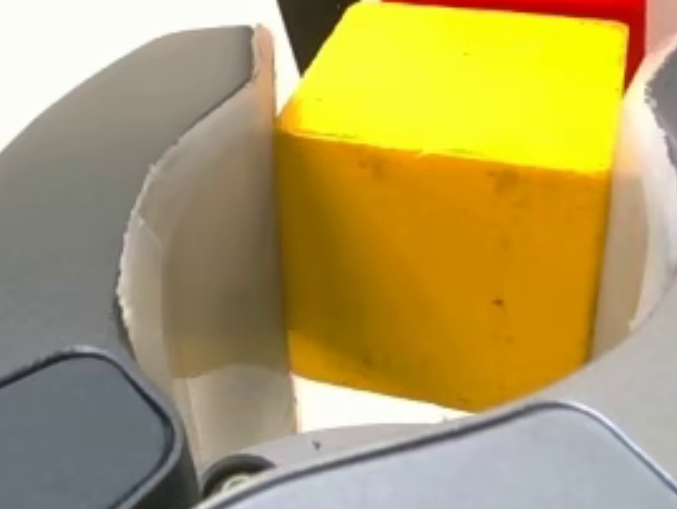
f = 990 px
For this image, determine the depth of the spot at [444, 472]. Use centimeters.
6.2 cm
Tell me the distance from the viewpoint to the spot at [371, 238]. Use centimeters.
11.9 cm
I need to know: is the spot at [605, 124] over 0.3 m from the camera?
no
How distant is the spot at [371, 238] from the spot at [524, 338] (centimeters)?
2.2 cm
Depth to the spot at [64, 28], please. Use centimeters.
22.0 cm
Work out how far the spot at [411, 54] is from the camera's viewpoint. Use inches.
5.1 in
